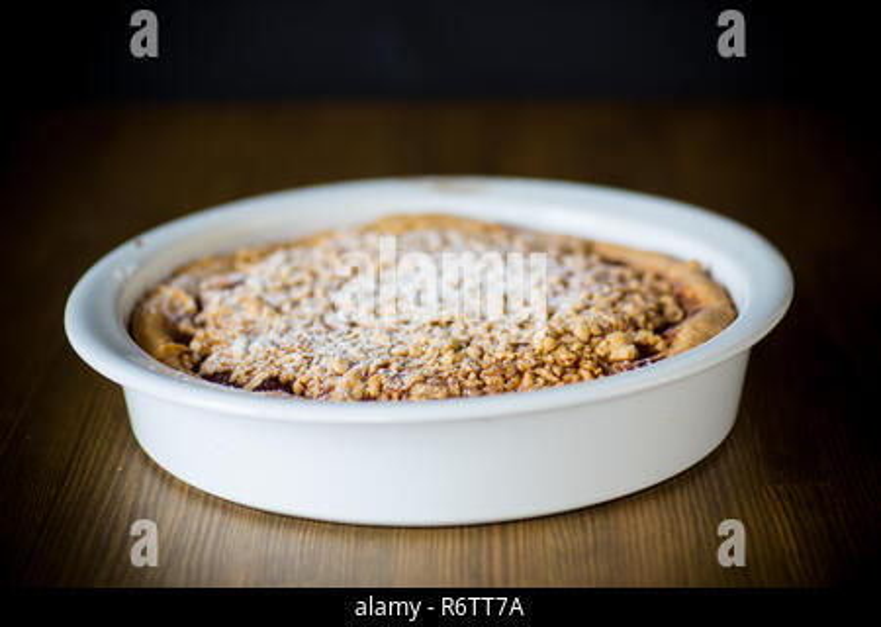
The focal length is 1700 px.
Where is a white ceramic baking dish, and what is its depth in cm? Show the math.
Location: (435, 430)
Endpoints: (100, 371), (746, 359)
Apparent size = √((746 − 100)² + (371 − 359)²) = 646 px
Real size ≈ 23.3 cm
Depth = focal length × real size / apparent size = 1700 × 23.3 / 646 = 61.3 cm
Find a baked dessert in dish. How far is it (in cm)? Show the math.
Location: (429, 314)
Endpoints: (130, 326), (729, 302)
Apparent size = √((729 − 130)² + (326 − 302)²) = 599 px
Real size ≈ 24.2 cm
Depth = focal length × real size / apparent size = 1700 × 24.2 / 599 = 68.7 cm
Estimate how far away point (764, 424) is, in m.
0.684
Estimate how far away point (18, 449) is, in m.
0.678
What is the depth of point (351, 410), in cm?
58.2
